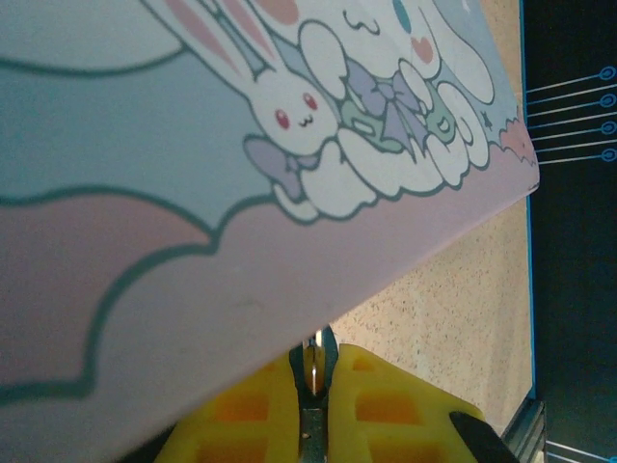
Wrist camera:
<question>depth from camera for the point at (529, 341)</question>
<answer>51.8 centimetres</answer>
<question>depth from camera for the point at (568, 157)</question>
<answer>53.9 centimetres</answer>
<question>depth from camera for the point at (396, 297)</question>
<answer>25.3 centimetres</answer>
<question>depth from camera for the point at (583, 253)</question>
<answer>53.2 centimetres</answer>
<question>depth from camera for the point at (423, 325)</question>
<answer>28.2 centimetres</answer>
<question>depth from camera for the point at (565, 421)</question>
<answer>55.6 centimetres</answer>
